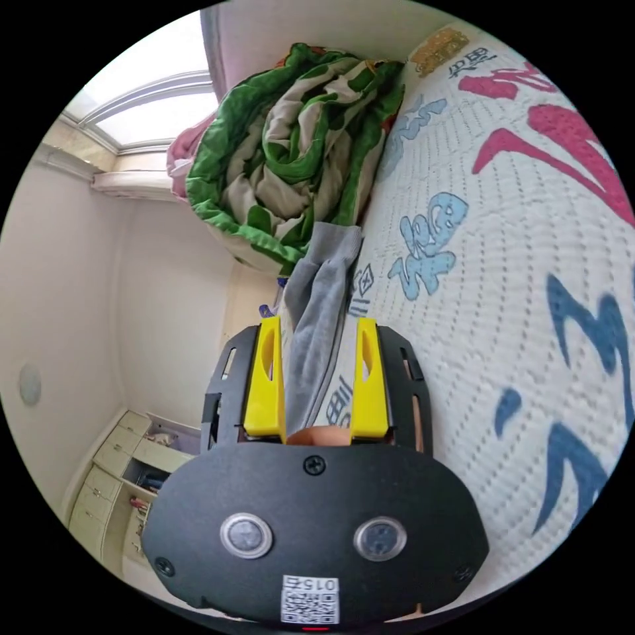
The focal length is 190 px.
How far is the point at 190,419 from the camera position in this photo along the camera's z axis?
3.66 m

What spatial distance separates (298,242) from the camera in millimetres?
442

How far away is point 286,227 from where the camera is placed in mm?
428

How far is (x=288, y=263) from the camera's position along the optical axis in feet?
1.38
